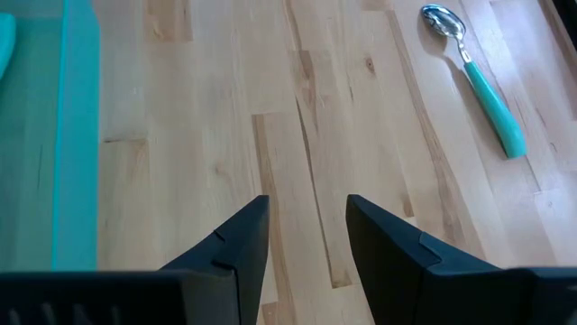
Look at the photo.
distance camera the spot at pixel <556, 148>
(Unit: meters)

around 0.308 meters

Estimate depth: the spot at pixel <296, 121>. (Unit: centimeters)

around 26.7 centimeters

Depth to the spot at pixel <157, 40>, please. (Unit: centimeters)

around 26.7 centimeters

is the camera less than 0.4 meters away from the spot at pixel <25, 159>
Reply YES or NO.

YES

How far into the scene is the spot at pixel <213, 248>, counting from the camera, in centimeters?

around 6.5 centimeters

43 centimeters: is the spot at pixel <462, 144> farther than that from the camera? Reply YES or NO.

NO

